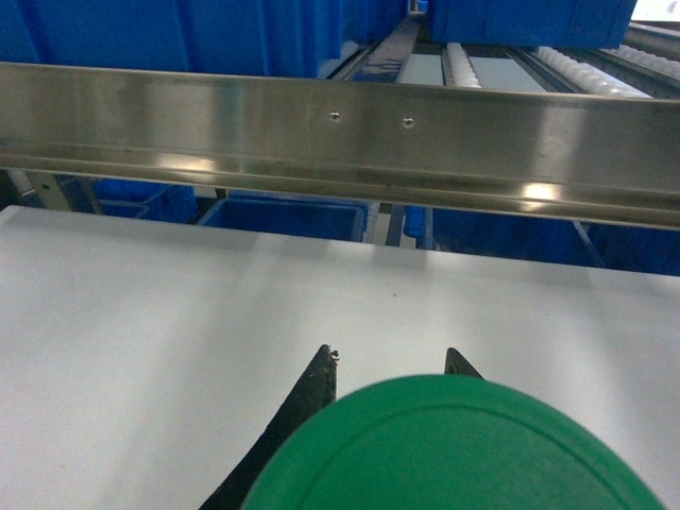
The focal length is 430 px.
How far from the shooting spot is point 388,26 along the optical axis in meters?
0.719

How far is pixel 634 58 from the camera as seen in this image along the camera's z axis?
0.687 m

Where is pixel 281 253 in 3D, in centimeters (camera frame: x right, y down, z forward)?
(-6.8, -1.2, 44.1)

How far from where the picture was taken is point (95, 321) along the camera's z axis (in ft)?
1.242

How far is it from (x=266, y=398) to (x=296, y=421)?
0.259 meters

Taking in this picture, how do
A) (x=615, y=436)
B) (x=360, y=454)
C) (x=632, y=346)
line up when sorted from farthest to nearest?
(x=632, y=346), (x=615, y=436), (x=360, y=454)

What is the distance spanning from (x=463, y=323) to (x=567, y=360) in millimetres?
87

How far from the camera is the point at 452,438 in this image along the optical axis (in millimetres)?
63

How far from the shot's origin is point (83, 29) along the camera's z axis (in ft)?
1.112

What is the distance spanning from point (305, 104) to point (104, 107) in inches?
6.82

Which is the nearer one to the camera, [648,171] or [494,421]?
[494,421]

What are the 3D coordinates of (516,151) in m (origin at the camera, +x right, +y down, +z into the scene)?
(0.130, -0.087, 0.324)

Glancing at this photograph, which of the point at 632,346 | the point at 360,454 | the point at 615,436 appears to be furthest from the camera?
the point at 632,346

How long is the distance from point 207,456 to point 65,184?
20.52 inches

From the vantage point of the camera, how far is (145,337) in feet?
1.198

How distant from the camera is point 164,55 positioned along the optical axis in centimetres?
34.0

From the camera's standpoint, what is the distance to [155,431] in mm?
303

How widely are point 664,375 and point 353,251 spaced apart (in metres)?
0.286

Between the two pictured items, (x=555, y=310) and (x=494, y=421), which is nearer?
(x=494, y=421)

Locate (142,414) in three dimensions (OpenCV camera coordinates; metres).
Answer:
(-0.150, 0.111, 0.313)

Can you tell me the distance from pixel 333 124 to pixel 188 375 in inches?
8.97

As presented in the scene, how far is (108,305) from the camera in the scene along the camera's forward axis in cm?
39.2

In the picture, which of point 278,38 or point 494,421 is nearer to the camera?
point 494,421
